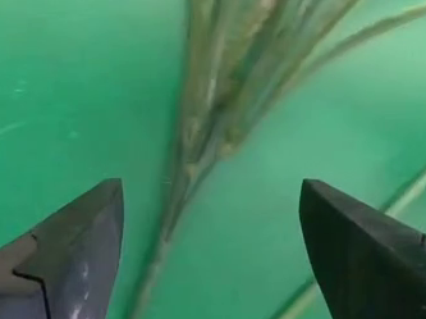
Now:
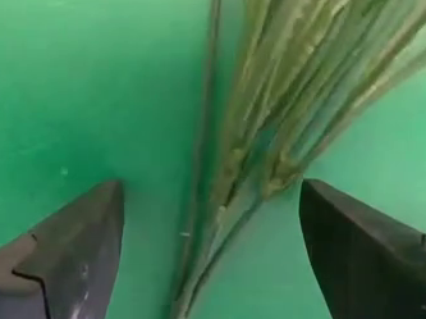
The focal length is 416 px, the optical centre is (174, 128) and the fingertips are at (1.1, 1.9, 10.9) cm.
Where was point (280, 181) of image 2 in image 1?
[231, 145]
